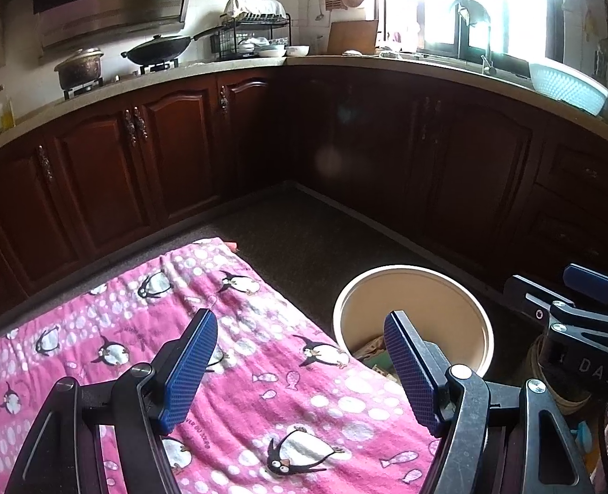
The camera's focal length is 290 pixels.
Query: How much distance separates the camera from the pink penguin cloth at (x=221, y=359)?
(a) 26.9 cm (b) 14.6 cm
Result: a
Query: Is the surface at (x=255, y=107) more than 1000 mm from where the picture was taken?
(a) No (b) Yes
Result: b
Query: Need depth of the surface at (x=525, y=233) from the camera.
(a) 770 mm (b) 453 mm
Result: a
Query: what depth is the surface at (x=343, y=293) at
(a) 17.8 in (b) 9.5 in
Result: a
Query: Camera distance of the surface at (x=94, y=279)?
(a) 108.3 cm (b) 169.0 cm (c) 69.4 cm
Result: a
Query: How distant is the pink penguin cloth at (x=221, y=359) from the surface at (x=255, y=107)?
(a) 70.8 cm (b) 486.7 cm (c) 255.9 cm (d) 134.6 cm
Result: d
